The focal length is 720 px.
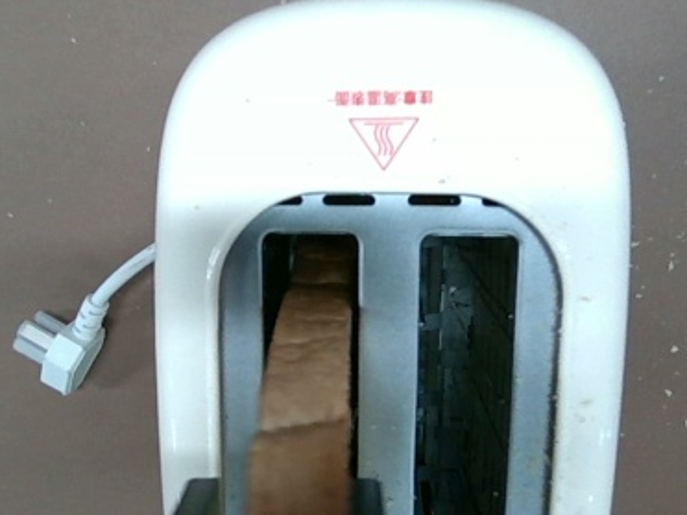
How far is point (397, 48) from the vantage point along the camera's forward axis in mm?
175

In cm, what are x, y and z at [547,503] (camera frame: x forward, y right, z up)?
(19.6, 5.5, -6.7)

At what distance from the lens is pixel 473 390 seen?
0.721 feet

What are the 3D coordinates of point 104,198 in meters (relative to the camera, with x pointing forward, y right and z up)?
(0.346, -0.117, 0.029)

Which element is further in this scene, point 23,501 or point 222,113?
point 23,501

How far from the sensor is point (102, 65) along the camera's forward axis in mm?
335

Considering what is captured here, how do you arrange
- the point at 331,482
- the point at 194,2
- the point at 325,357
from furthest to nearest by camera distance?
1. the point at 194,2
2. the point at 325,357
3. the point at 331,482

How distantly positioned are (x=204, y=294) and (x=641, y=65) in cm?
24.4

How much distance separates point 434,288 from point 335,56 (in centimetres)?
7.6

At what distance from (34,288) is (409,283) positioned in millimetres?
240

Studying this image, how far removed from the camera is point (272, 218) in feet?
0.606

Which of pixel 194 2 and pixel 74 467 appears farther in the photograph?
pixel 74 467

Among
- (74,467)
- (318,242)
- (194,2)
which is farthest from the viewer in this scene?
(74,467)

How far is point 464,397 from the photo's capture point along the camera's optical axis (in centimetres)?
22.6

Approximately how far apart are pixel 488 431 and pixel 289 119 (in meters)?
0.106

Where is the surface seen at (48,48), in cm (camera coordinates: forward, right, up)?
(33.4, -14.0, 9.9)

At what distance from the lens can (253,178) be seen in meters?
0.179

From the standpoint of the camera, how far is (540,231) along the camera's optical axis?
181 millimetres

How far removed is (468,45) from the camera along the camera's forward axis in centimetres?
17.7

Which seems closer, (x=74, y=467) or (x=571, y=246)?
(x=571, y=246)

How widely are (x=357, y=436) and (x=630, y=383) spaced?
20.9 centimetres

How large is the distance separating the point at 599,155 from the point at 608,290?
0.035 metres

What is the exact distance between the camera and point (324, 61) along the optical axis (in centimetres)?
17.5
